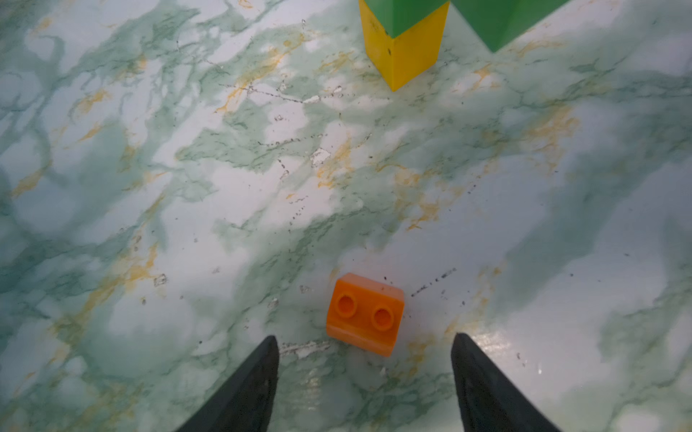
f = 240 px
From the look of it, the loose orange brick located at (x=364, y=314) is 11 cm from the camera.
